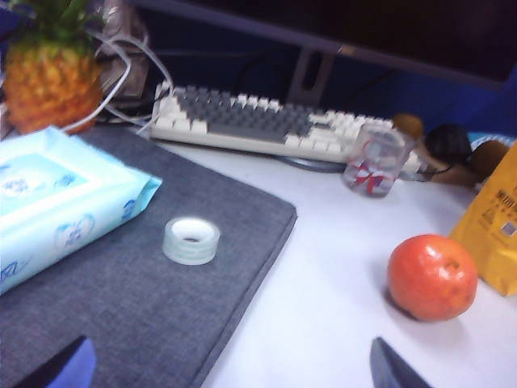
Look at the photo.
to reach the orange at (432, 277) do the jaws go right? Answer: Yes
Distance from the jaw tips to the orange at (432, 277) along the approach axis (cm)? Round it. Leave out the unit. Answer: 18
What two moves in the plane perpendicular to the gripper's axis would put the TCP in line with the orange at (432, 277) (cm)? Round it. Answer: right by 15, down by 13
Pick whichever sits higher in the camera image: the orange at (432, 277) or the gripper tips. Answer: The orange at (432, 277)
